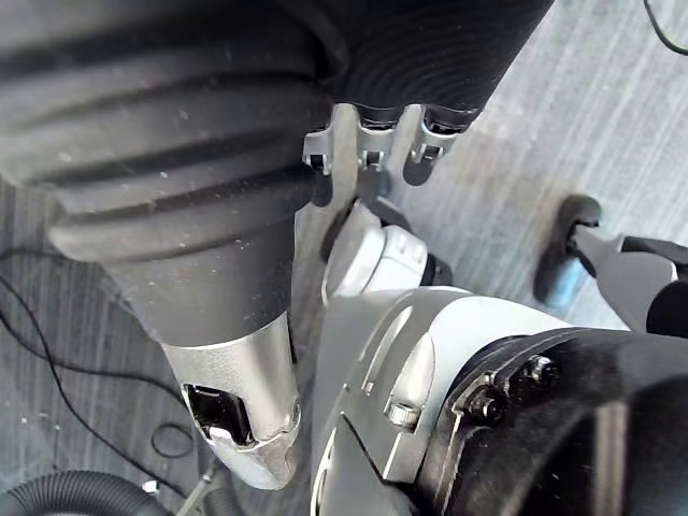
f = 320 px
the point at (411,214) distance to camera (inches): 23.1
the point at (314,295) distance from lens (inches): 25.3
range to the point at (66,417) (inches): 30.5
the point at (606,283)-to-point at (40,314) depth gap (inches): 11.8
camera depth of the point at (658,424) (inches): 2.3
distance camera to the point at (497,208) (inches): 22.6
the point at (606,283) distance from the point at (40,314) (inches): 41.1
